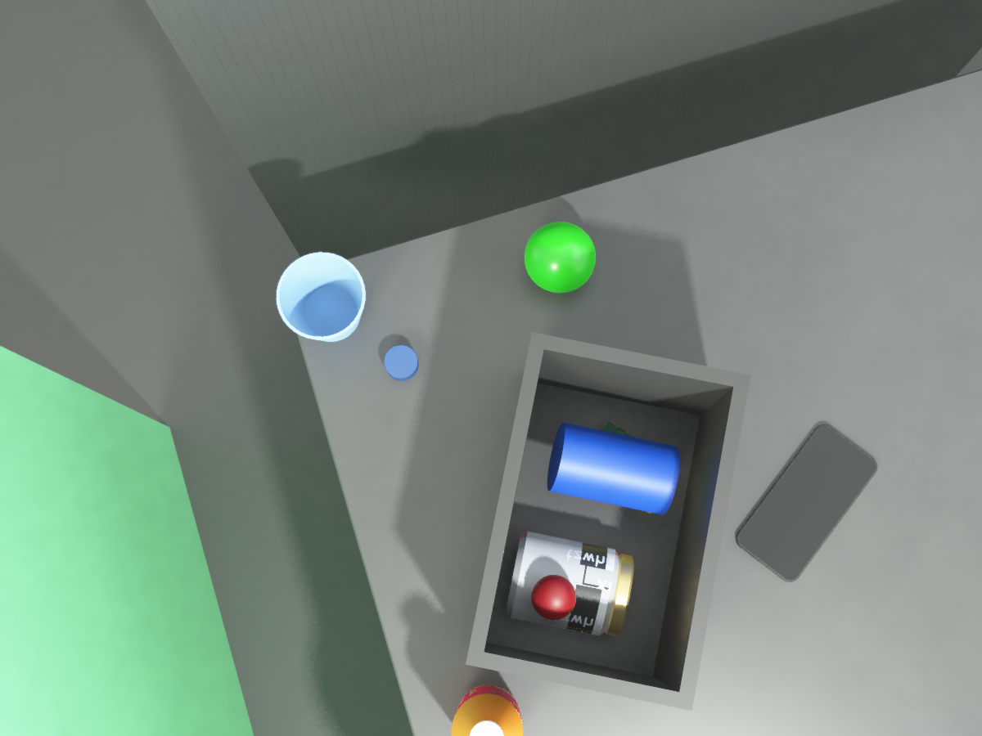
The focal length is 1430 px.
camera range to the ball at x=553, y=597 (m) = 1.34
more remote of the phone at x=806, y=503 and point x=474, y=173 = point x=474, y=173
point x=957, y=458 range from camera (m) = 1.49
distance the ball at x=553, y=597 to the mug at x=613, y=468 (m) = 0.13
the cylinder at x=401, y=362 / the phone at x=806, y=503 distance (m) = 0.44
measured depth of point x=444, y=273 (m) = 1.52
